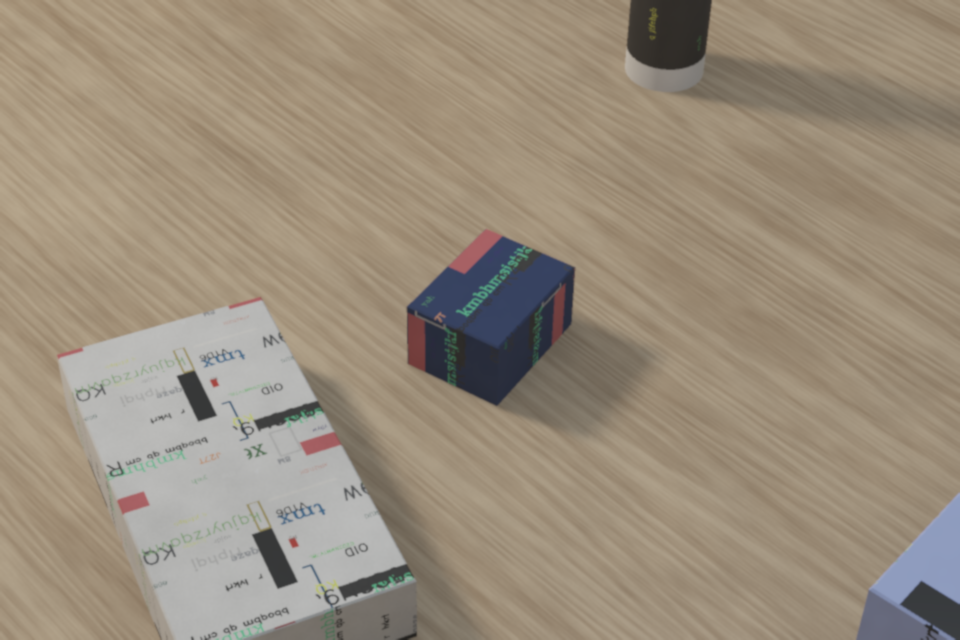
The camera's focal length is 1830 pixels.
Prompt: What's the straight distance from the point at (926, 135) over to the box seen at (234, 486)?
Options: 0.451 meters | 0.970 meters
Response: 0.451 meters

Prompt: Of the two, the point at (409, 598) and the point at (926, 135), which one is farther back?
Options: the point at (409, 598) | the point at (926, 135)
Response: the point at (926, 135)

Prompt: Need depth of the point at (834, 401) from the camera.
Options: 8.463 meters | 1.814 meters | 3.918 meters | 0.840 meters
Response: 0.840 meters

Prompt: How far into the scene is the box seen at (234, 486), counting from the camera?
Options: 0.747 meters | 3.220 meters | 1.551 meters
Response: 0.747 meters

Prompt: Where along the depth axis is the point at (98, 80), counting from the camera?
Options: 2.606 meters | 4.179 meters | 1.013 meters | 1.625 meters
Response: 1.013 meters

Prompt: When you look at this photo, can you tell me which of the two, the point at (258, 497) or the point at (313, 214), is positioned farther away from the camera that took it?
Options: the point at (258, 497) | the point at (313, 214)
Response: the point at (313, 214)

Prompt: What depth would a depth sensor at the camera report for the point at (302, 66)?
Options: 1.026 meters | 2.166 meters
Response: 1.026 meters

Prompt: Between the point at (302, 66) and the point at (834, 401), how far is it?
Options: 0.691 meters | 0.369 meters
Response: 0.369 meters

